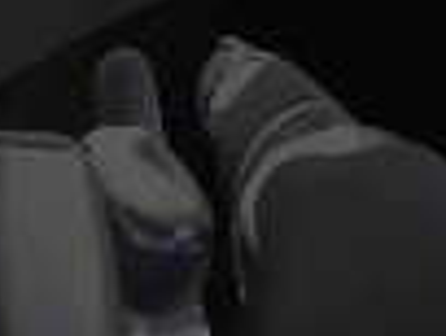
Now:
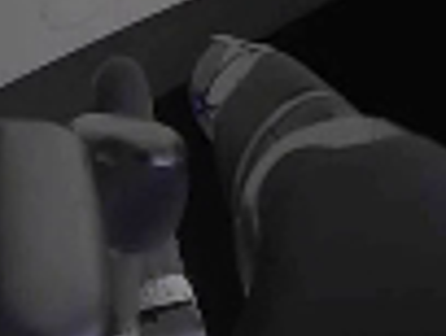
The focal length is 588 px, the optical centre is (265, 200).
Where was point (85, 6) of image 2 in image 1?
out of view
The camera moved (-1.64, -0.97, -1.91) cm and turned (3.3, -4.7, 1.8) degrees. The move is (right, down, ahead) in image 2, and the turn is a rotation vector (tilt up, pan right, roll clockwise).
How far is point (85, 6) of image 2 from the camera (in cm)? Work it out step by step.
Same point in image 1: out of view, so can't triangulate
Depth by eye ≈ 27.4 cm
